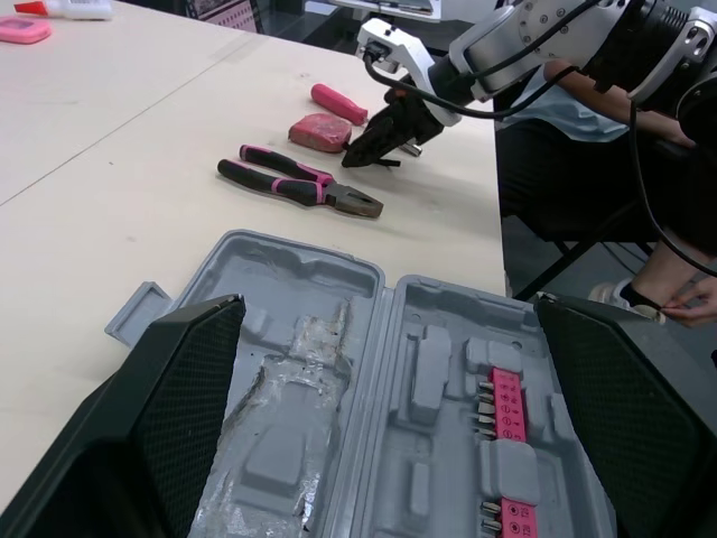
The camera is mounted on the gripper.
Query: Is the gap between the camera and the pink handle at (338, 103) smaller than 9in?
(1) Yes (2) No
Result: 2
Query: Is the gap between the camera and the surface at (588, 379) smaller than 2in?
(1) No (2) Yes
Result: 1
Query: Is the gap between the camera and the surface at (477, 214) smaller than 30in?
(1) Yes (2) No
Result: 1
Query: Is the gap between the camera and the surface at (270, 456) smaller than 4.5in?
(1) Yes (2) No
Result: 2
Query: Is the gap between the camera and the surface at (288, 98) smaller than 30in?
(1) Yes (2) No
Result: 1
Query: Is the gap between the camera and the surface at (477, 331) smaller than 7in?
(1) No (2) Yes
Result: 1
